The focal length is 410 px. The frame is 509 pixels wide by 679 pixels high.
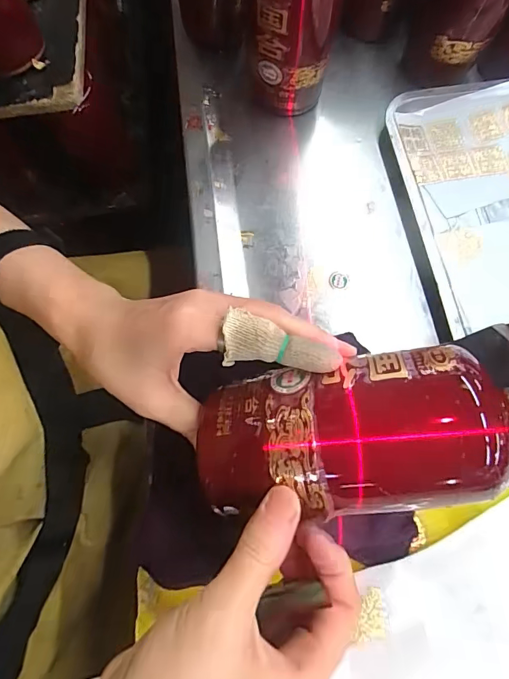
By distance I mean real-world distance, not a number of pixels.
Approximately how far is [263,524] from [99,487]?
0.20m

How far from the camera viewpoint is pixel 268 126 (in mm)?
388

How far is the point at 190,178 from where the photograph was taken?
38.1 centimetres

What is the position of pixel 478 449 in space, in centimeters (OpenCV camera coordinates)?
(11.7, 5.4, 21.7)

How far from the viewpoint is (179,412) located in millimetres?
262

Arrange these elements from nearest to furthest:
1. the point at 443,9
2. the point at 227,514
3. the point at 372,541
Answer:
the point at 227,514 < the point at 372,541 < the point at 443,9

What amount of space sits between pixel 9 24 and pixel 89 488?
42.7 cm

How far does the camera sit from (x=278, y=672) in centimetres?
20.1

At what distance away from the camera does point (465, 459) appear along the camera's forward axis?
0.22m

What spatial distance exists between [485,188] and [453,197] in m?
0.04

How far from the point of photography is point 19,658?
0.36 meters

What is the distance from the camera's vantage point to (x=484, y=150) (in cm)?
37.9

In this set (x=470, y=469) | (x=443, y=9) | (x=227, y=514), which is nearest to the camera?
(x=470, y=469)

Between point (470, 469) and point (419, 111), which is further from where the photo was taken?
point (419, 111)

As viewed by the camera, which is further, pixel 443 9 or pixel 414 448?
pixel 443 9

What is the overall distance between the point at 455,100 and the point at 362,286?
23.6 cm

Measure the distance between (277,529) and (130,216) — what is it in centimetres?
49.0

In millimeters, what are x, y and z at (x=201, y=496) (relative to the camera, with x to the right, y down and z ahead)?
(-29, 87, 267)

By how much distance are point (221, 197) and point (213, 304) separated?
177 mm

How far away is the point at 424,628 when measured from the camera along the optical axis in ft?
1.00

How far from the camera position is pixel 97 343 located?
26.5 cm

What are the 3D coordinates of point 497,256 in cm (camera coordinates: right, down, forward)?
(23.2, -8.1, 36.1)

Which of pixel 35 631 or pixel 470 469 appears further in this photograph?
pixel 35 631
